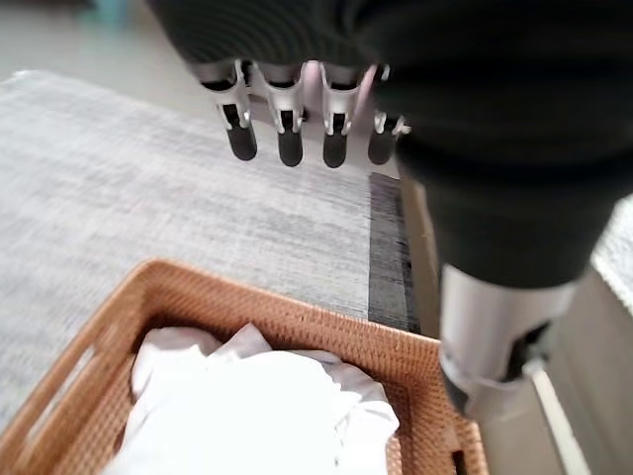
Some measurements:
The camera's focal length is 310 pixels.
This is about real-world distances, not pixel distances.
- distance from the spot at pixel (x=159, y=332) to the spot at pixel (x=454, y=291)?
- I'd say 38.6 centimeters.
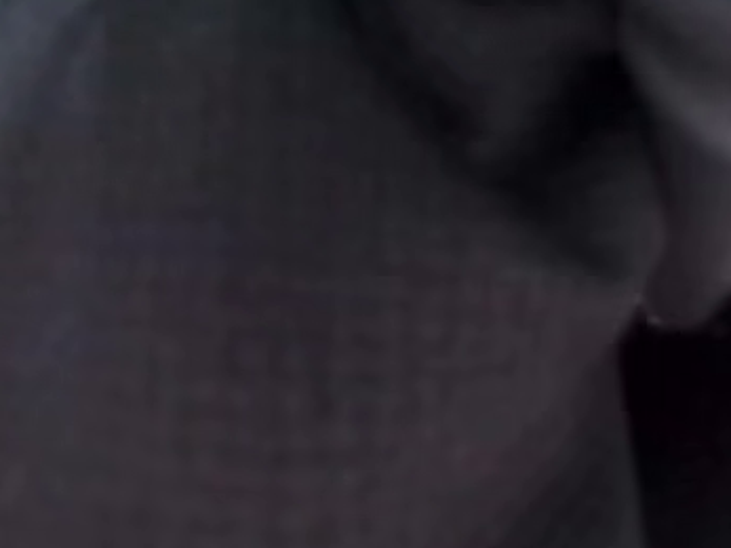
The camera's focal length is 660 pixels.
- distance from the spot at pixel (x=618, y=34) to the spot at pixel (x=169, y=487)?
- I'd say 6.2 centimeters.
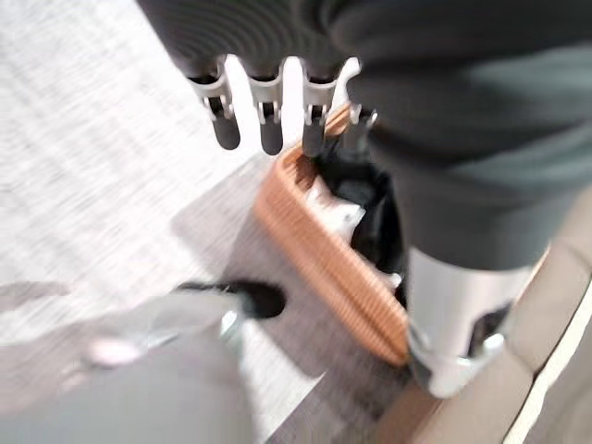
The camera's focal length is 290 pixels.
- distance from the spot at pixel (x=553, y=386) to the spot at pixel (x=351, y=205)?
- I'd say 36.3 centimeters.
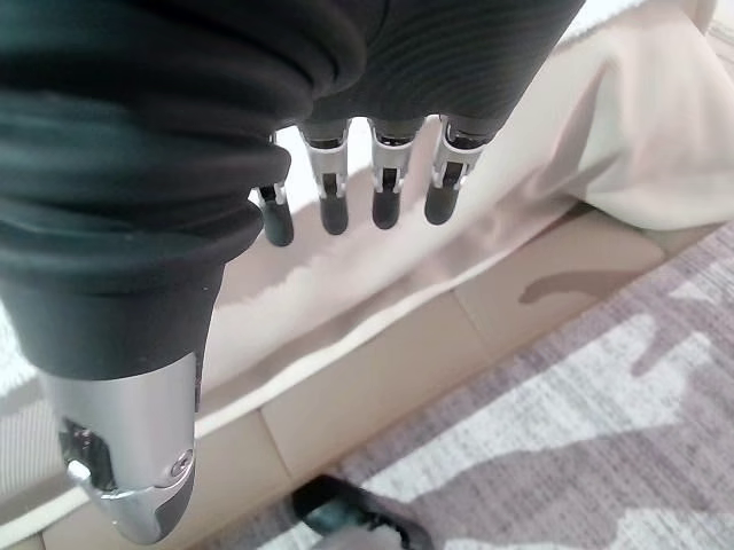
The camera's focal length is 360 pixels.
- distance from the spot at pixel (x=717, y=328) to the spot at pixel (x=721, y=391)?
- I'd say 10.4 centimeters.
